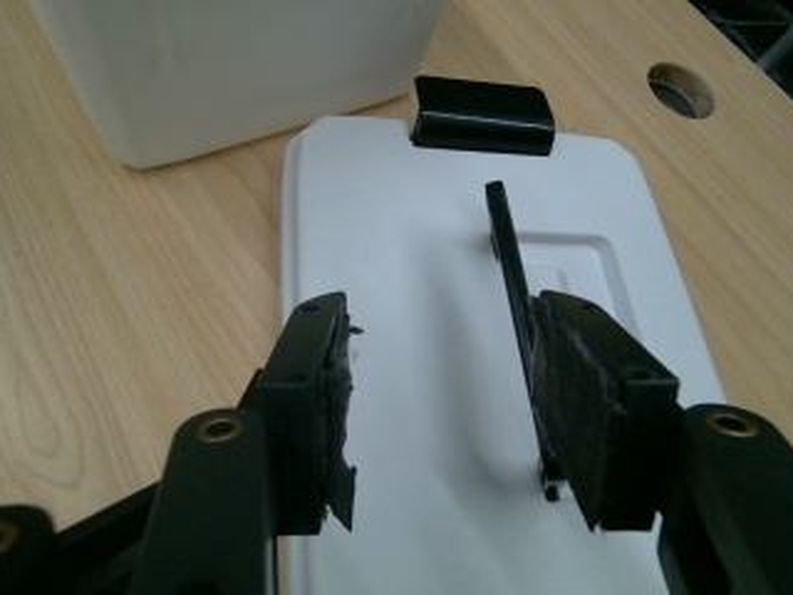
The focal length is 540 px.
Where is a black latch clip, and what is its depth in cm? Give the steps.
Position in the image: (481, 115)
Edges: (481, 150), (486, 83)
Size in pixels = sqrt((486 - 481)^2 + (150 - 83)^2) = 67 px
Real size: about 3.1 cm
Depth = focal length * real size / size in pixels = 540 * 3.1 / 67 = 25.0 cm
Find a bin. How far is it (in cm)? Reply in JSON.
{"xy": [234, 60], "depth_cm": 20.5}
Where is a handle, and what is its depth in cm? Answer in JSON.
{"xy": [506, 246], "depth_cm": 21.4}
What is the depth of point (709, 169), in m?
0.326
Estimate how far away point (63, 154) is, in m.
0.230
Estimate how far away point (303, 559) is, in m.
0.167
